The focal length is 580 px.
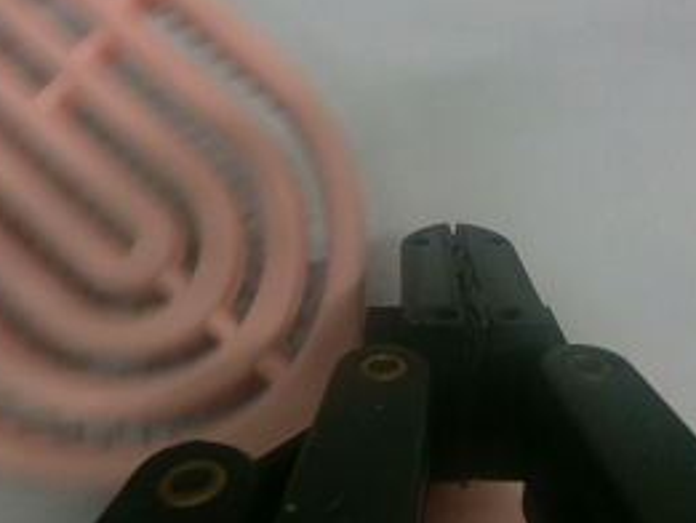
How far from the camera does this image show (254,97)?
130 mm

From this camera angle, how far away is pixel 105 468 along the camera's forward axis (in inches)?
3.65

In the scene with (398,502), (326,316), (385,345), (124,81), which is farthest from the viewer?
(124,81)

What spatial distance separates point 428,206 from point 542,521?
0.236ft

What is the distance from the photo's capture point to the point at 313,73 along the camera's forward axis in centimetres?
13.7

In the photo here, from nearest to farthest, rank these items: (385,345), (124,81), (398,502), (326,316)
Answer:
(398,502), (385,345), (326,316), (124,81)

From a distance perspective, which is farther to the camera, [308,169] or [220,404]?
[308,169]

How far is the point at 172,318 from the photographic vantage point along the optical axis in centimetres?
9.9

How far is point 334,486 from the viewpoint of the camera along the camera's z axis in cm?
5.5

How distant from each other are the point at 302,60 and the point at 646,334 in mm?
100

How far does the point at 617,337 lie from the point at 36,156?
0.396 ft

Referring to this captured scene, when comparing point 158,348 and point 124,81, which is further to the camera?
point 124,81

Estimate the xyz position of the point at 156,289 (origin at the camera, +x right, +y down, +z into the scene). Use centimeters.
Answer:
(-3.2, 0.5, 10.2)

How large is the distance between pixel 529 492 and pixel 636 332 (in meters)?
0.061

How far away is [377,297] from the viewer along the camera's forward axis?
10.6 cm

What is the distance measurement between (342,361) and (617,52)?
4.69 inches

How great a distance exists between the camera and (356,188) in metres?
0.107

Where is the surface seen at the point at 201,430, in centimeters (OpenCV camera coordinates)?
(-2.4, 2.8, 9.8)

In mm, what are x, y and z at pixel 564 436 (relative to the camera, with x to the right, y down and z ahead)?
(25, 20, 64)

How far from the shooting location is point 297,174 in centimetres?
12.2

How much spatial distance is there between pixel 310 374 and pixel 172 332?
0.024m

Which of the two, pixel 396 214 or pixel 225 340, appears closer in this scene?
pixel 225 340

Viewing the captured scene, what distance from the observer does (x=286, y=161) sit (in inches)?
4.35
